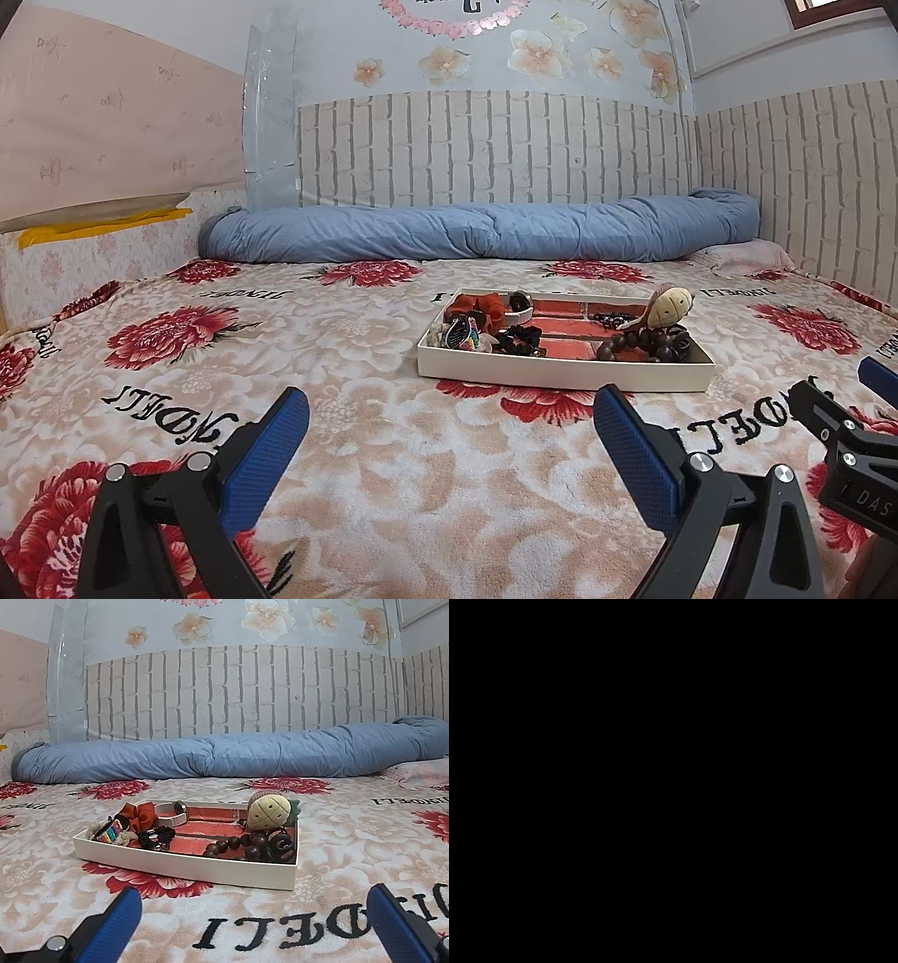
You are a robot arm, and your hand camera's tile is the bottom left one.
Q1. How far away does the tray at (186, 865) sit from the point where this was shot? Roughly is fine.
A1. 32 centimetres

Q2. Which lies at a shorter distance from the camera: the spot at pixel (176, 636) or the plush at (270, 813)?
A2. The plush at (270, 813)

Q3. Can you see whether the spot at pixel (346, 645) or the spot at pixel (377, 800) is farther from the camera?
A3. The spot at pixel (346, 645)

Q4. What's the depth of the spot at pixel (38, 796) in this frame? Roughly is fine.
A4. 85 centimetres

